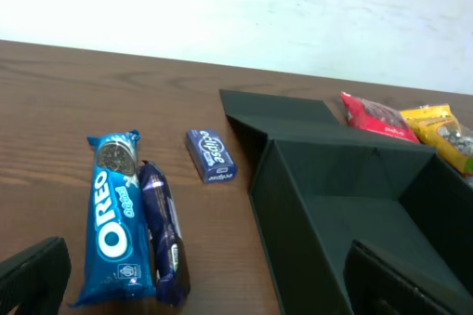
Question: Would the small blue gum pack @ 214,162 make it through a 2 in-wide passage? (Y/N)
Answer: Y

Question: The small blue packet @ 119,279 or the small blue gum pack @ 214,162: which one is farther away from the camera?
Answer: small blue gum pack

Question: Please report the distance between the lens and the dark blue packet @ 172,282. Measure in inches. Roughly is fine. Just the number.
Answer: 9

